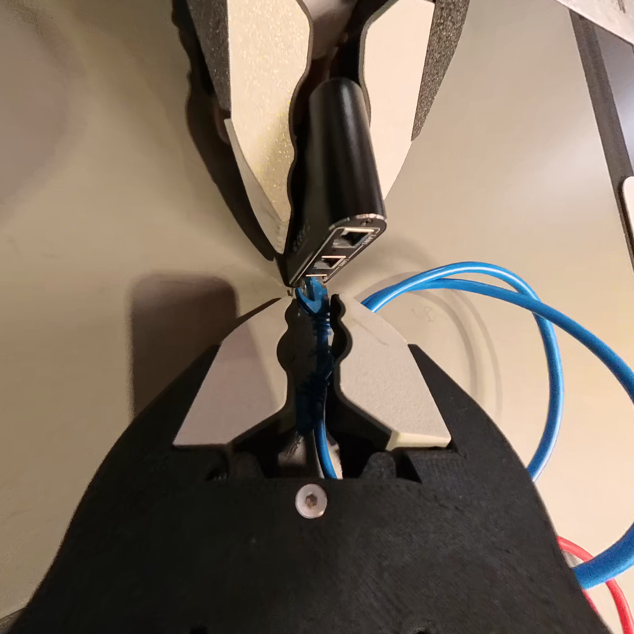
Give the depth of pixel (x=45, y=461) relative to the camera. (in cm) Tell me briefly.

Depth: 10.6 cm.

How far from the camera would you say pixel (x=437, y=206) is, in cm? Tell me briefly.

Looks like 19.9 cm.

What is the depth value of pixel (x=451, y=429), in cm? Tell me briefly.

Somewhere near 6.7 cm.

Check which of pixel (x=550, y=275) and pixel (x=150, y=628) is farther from the camera. Tell me briefly.

Pixel (x=550, y=275) is farther.

What's the depth to pixel (x=184, y=262), in cm? Tell me briefly.

13.7 cm or so.

